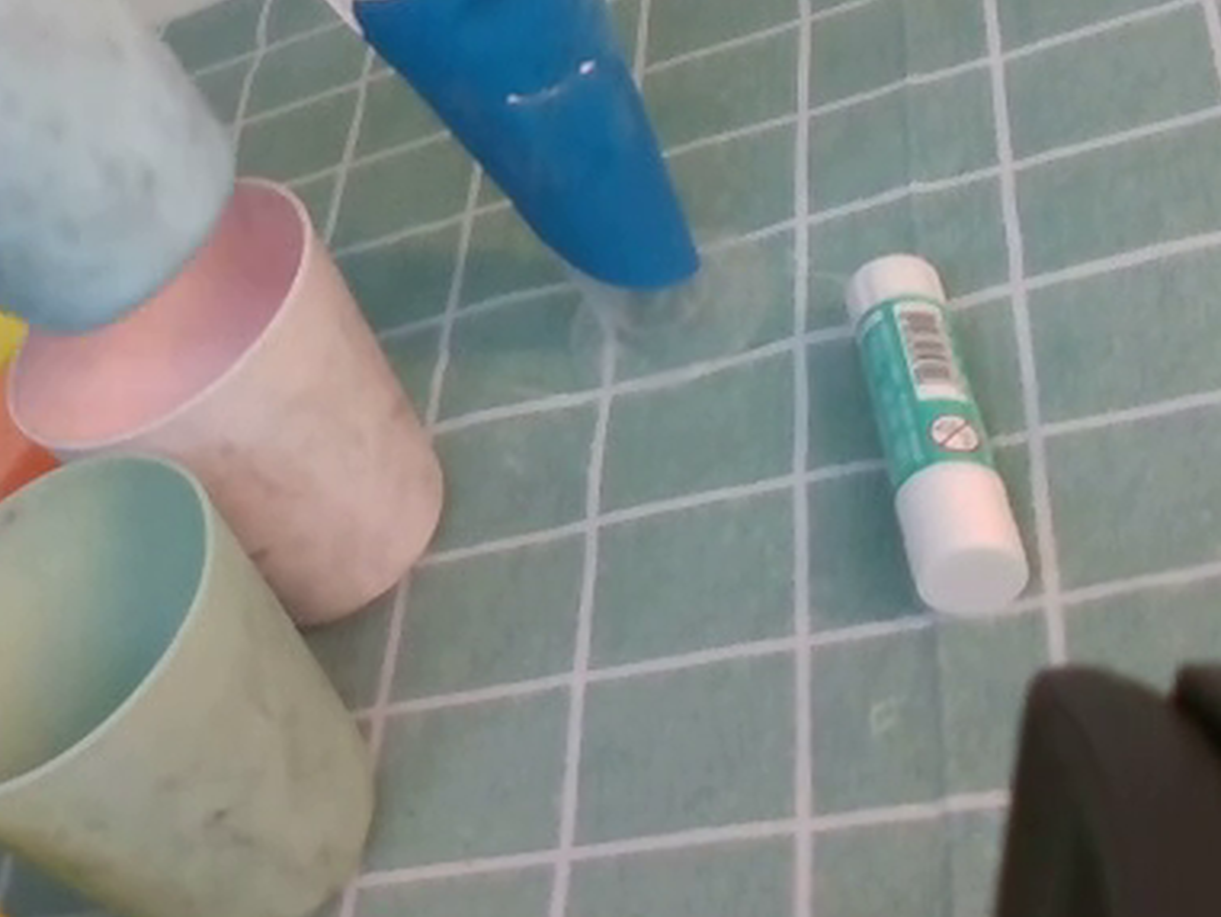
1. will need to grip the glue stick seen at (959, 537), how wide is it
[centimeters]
1.9 centimeters
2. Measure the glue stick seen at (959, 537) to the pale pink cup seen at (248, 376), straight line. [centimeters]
14.2 centimeters
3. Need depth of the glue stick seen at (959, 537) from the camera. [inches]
14.3 inches
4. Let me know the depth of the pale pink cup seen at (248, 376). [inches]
15.7 inches
